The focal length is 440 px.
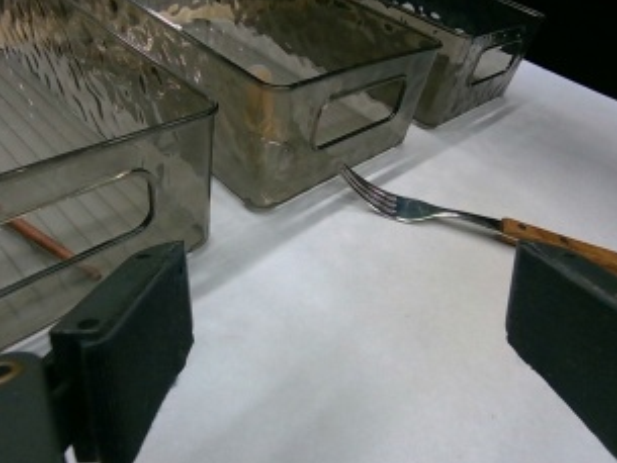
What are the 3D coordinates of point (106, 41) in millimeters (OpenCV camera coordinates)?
(-101, -95, 218)

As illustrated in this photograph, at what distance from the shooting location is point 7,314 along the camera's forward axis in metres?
0.155

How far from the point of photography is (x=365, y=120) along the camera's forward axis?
1.132 feet

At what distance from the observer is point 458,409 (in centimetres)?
18.0

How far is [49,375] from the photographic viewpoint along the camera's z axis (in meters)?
0.064

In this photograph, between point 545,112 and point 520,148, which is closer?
point 520,148

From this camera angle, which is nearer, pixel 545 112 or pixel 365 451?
pixel 365 451

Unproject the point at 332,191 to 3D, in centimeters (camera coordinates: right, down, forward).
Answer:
(1.5, -2.5, 27.5)

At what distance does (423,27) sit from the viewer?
321 mm

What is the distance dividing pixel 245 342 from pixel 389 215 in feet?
0.405

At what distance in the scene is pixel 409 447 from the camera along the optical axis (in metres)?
0.165

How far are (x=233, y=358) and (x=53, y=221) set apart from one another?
0.115m

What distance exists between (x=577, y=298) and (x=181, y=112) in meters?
0.172

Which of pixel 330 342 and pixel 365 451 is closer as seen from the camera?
pixel 365 451

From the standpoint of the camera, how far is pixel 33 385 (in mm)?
58

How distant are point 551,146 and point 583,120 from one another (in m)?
0.093

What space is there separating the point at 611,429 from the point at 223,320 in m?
0.150

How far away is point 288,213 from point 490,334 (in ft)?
0.408

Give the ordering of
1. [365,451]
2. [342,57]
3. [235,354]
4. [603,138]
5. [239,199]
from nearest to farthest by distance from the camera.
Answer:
[365,451], [235,354], [239,199], [342,57], [603,138]

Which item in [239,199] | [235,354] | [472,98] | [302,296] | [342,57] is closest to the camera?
[235,354]

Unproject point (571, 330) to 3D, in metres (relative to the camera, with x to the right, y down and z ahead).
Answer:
(0.048, 0.018, 0.078)

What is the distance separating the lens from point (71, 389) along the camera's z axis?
63 mm

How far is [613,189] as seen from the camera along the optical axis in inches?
13.45
